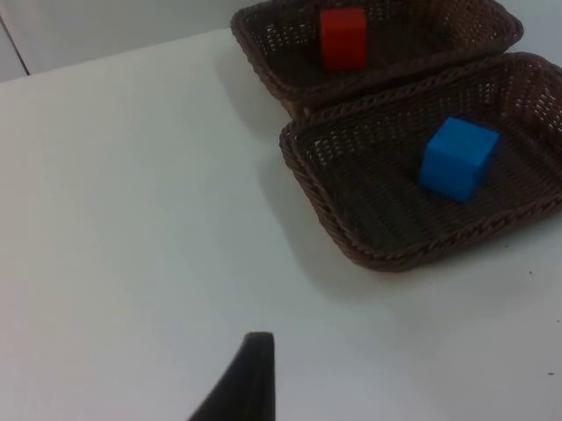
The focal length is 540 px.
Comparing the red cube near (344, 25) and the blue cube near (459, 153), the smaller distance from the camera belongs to the blue cube.
